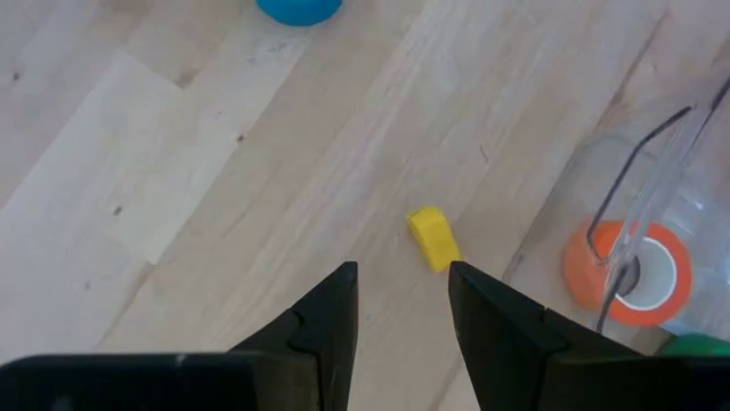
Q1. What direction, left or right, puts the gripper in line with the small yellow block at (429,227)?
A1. Right for the small yellow block at (429,227).

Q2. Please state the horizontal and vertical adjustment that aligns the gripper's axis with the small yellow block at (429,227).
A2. Move the gripper 0.025 meters right and 0.027 meters down.

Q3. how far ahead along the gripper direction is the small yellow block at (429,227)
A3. 0.099 meters more.

